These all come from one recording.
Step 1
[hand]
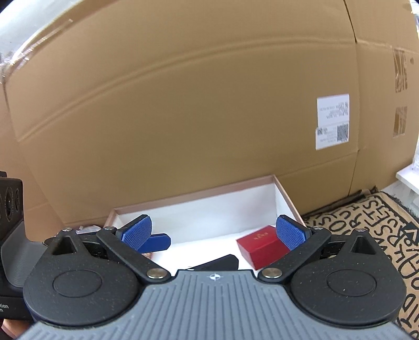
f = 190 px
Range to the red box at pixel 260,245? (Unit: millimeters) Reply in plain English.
264 mm or so.
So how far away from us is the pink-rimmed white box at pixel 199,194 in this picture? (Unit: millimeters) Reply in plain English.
Close to 328 mm.
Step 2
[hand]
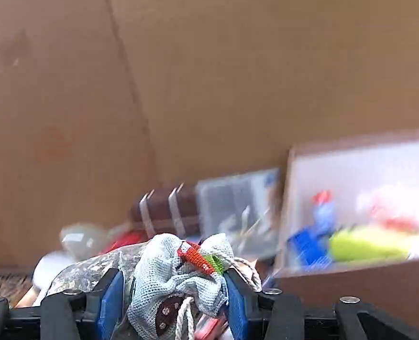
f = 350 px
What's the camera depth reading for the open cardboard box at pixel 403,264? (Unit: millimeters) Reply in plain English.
It's about 166 mm away.
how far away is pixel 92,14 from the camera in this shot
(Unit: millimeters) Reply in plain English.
Close to 432 mm.
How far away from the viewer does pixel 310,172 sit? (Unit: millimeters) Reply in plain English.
Pixel 310,172 sits about 423 mm away.
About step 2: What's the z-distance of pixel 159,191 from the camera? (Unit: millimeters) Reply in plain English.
Roughly 468 mm.
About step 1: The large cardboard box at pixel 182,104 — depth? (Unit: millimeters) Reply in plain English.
Around 259 mm.
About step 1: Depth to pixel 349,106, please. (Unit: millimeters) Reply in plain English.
About 275 mm.
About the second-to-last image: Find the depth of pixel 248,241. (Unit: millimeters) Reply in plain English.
Approximately 296 mm.
